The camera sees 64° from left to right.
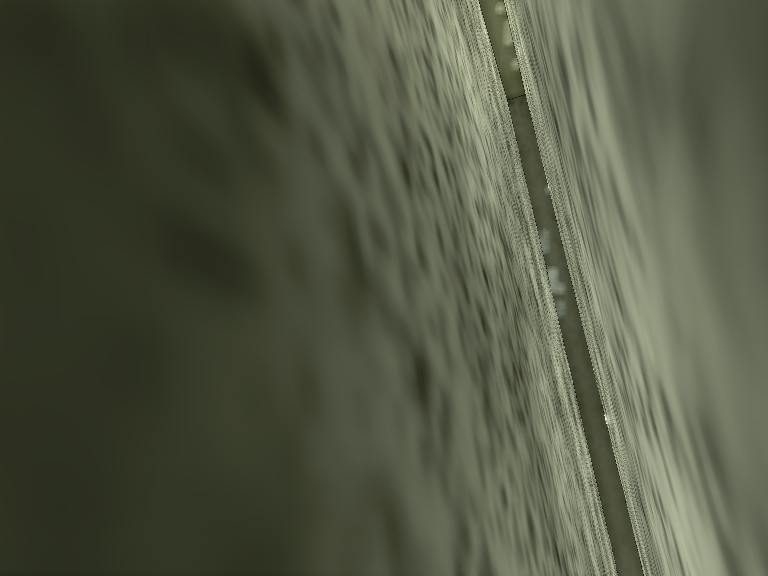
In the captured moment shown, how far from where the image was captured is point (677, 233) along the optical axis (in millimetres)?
117

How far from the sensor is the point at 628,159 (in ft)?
0.514

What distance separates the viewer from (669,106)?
9.9cm

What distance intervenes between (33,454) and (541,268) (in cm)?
234.4

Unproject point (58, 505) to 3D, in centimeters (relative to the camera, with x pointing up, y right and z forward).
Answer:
(-3.2, -4.9, 9.2)

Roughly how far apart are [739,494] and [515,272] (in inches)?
37.47

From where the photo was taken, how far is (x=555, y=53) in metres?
0.324

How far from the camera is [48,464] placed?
92 mm

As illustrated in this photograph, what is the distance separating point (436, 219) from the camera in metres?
0.450

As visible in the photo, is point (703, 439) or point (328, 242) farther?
point (328, 242)

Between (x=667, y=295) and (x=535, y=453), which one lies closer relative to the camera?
(x=667, y=295)

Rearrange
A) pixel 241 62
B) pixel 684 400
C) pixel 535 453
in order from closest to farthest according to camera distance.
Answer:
pixel 684 400
pixel 241 62
pixel 535 453

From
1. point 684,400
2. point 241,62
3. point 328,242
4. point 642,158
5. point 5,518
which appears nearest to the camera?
point 5,518

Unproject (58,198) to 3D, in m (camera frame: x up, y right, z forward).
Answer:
(0.015, -0.056, 0.106)

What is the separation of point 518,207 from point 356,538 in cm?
159.5

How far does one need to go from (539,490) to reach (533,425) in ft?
0.355

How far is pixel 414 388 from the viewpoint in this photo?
0.953 feet

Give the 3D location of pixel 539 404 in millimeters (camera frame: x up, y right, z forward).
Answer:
(-171, 228, 905)

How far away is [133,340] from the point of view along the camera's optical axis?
0.116 metres

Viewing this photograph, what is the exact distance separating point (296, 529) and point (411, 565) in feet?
0.300

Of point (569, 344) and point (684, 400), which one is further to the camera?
point (569, 344)

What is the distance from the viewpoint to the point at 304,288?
7.72 inches

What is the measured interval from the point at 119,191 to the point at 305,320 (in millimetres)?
80
